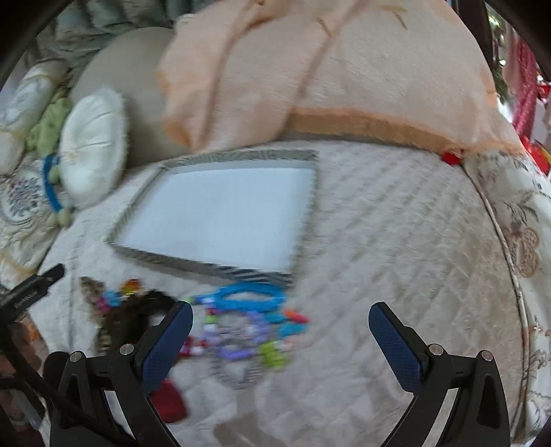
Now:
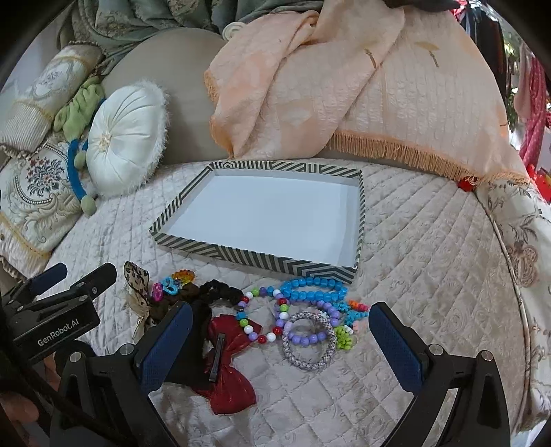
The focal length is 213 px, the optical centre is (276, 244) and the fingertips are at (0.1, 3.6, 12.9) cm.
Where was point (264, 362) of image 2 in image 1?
[194, 376]
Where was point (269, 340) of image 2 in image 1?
[197, 353]
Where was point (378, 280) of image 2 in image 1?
[327, 283]
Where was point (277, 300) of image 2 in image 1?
[208, 310]
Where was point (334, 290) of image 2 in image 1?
[270, 297]
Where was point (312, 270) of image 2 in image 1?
[241, 275]
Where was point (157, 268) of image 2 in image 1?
[113, 278]
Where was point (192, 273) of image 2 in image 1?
[138, 282]
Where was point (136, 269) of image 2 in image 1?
[91, 282]
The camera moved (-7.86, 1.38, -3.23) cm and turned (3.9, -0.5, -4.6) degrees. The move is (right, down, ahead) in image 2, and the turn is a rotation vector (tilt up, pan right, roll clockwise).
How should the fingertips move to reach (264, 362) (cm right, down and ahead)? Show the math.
Match in image 1: (194, 376)
Lens distortion: too large to triangulate
Estimated depth ≈ 19.6 cm
Right of the camera ≈ -1.3 cm
Down from the camera ≈ 12.3 cm
Offset = (right, down, depth) - fingertips = (-1.3, 12.3, 19.6) - (0.1, 3.6, 12.9) = (-1.4, 8.7, 6.7) cm
Between the fingers? no
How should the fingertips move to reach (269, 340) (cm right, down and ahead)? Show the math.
Match in image 1: (197, 353)
Lens distortion: too large to triangulate
Estimated depth ≈ 20.1 cm
Right of the camera ≈ -0.7 cm
Down from the camera ≈ 9.8 cm
Offset = (right, down, depth) - fingertips = (-0.7, 9.8, 20.1) - (0.1, 3.6, 12.9) = (-0.8, 6.2, 7.2) cm
Between the fingers? no
